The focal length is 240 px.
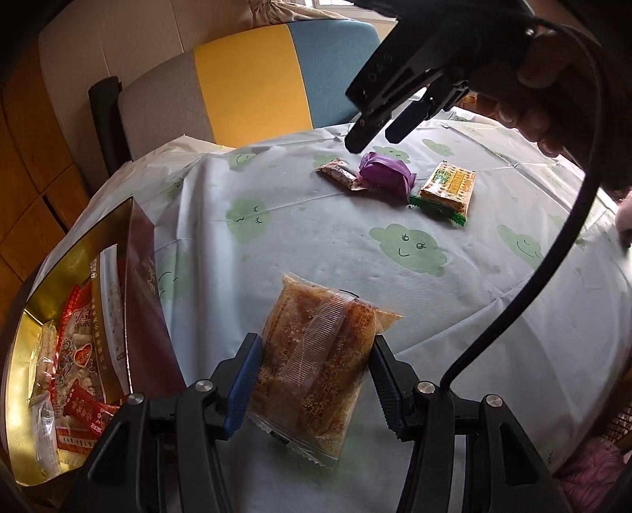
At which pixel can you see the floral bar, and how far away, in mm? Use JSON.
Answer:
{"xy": [342, 173], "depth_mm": 242}

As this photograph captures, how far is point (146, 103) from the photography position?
59.1 cm

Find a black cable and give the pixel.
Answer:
(561,248)

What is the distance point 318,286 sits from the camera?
0.414 feet

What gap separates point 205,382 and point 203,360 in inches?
2.94

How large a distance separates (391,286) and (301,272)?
6.4 centimetres

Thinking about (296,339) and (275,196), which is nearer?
(296,339)

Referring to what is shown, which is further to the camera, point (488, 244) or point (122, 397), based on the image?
point (488, 244)

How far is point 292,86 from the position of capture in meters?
0.700

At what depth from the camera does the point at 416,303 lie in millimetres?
146

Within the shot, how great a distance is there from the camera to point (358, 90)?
0.123 m

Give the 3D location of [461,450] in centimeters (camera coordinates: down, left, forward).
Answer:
(9.4, -7.9, 8.7)

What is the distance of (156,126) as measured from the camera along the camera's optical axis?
0.660 meters

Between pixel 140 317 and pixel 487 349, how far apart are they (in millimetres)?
210

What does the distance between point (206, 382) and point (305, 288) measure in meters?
0.068

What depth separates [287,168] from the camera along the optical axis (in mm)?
287

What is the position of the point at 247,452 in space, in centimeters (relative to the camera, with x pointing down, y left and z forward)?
(9.2, 3.5, 9.9)

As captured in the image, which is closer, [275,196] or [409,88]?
[409,88]

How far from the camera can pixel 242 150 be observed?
1.159 ft
